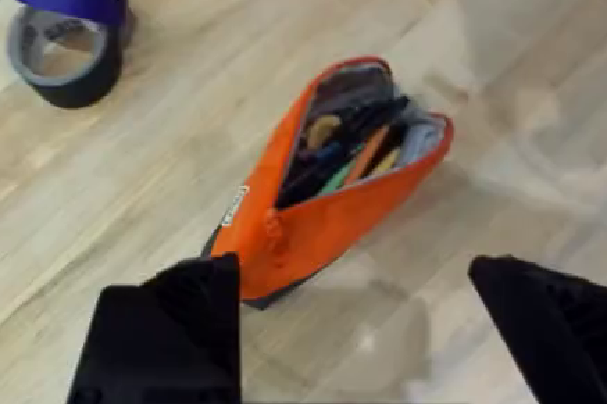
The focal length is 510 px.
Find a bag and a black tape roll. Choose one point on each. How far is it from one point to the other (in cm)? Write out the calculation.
Bag: pixel (360, 145), depth ≈ 43.0 cm
Black tape roll: pixel (72, 89), depth ≈ 45.9 cm
Offset in the image plane ≈ 26.0 cm
Depth offset = 45.9 - 43.0 = 2.9 cm
Distance = √(offset in the image plane² + depth offset²) = √(26.0² + 2.9²) = 26.2 cm
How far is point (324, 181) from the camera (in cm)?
42.9
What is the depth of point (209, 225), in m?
0.460
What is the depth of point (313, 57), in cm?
48.6
